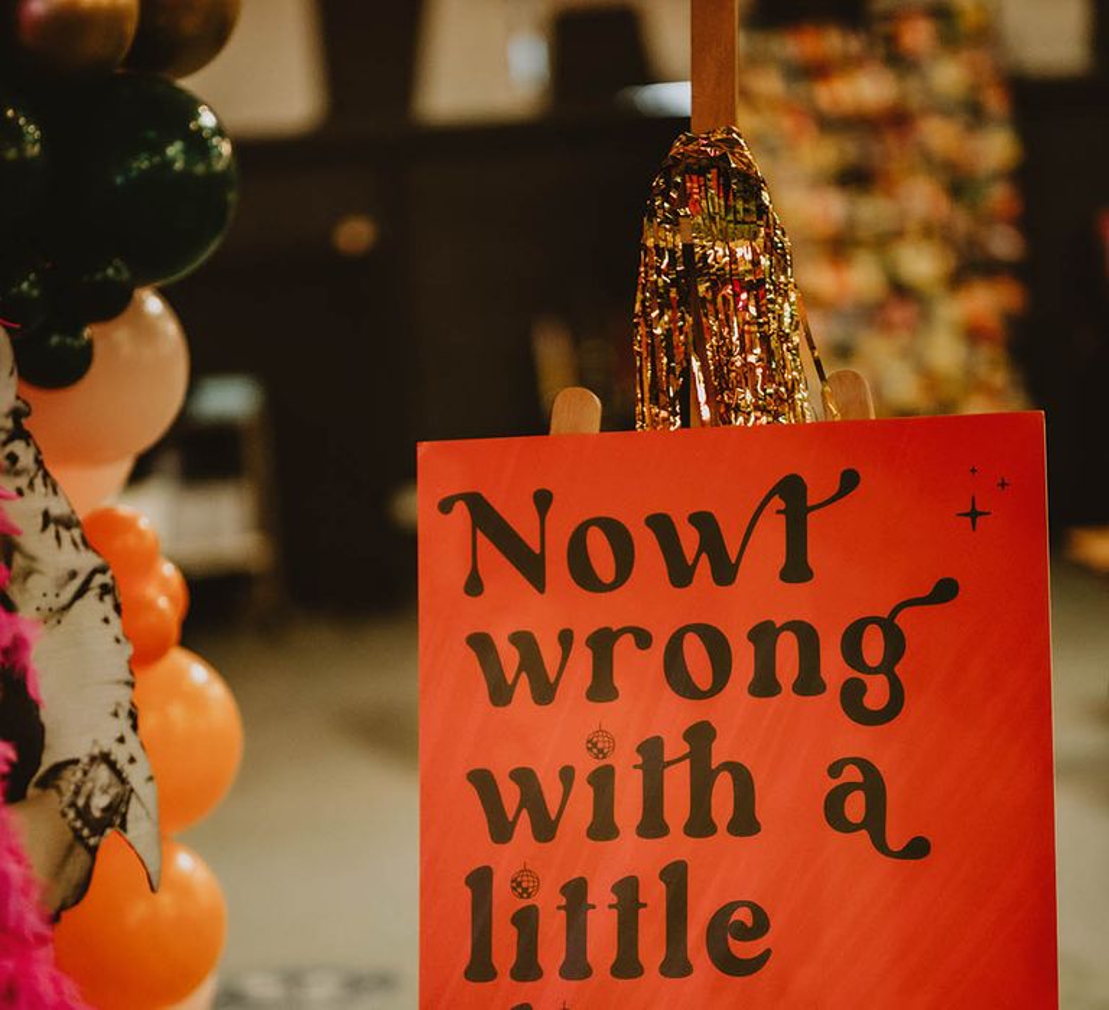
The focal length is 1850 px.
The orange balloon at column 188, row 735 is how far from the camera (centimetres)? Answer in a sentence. From where the picture was taken, the orange balloon at column 188, row 735 is about 225cm away.
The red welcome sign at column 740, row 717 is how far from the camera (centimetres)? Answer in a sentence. From where the picture was taken, the red welcome sign at column 740, row 717 is about 182cm away.
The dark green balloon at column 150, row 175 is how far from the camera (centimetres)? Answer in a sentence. From where the picture was taken, the dark green balloon at column 150, row 175 is about 207cm away.
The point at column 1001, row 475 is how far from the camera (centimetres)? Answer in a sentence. From where the picture was taken, the point at column 1001, row 475 is about 179cm away.
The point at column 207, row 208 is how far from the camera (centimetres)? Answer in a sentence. From where the picture was taken, the point at column 207, row 208 is about 214cm away.
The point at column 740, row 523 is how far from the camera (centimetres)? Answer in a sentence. From where the picture was taken, the point at column 740, row 523 is about 182cm away.
